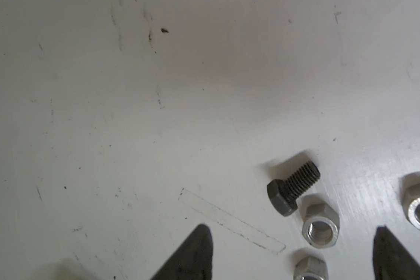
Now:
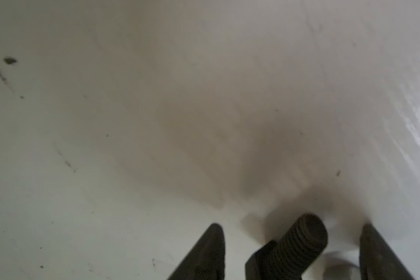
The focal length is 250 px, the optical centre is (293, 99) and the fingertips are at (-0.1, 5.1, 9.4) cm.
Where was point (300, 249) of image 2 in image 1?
[307, 175]
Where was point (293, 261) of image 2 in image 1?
[301, 181]
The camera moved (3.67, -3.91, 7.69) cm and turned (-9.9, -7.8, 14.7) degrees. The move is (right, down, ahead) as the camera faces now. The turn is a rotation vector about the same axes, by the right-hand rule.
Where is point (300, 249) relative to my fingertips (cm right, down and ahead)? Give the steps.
Match in image 1: (307, 175)
Lens distortion: small
Without the rotation = (307, 175) rotated by (9.9, 7.8, -14.7) degrees = (354, 121)
Parallax in y = 121 - 249 = -128 px
Pixels from centre = 121 - 99 = 22 px
Depth = (focal length · move down - pixels from centre · move ahead) / parallax = (250 · (-3.91) - 22 · 7.69) / (-128) = (-977.5 - 169.18) / (-128) = -1146.68 / (-128) = 9.0 cm
Right of the camera ≈ 0.3 cm
Down from the camera ≈ 5.0 cm
From the fingertips = (right, down, depth) - fingertips = (0.3, 5.0, 9.0) - (-0.1, 5.1, 9.4) = (0.4, -0.1, -0.4) cm
Would closing now pinch that exact spot? yes
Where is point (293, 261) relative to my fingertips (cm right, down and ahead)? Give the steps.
Match in image 1: (301, 181)
Lens distortion: small
Without the rotation = (301, 181) rotated by (9.9, 7.8, -14.7) degrees = (349, 128)
Parallax in y = 128 - 261 = -133 px
Pixels from centre = 128 - 99 = 29 px
Depth = (focal length · move down - pixels from centre · move ahead) / parallax = (250 · (-3.91) - 29 · 7.69) / (-133) = (-977.5 - 223.01) / (-133) = -1200.51 / (-133) = 9.0 cm
Right of the camera ≈ 0.0 cm
Down from the camera ≈ 5.5 cm
From the fingertips = (right, down, depth) - fingertips = (0.0, 5.5, 9.0) - (-0.1, 5.1, 9.4) = (0.1, 0.4, -0.4) cm
Would closing now pinch that exact spot? yes
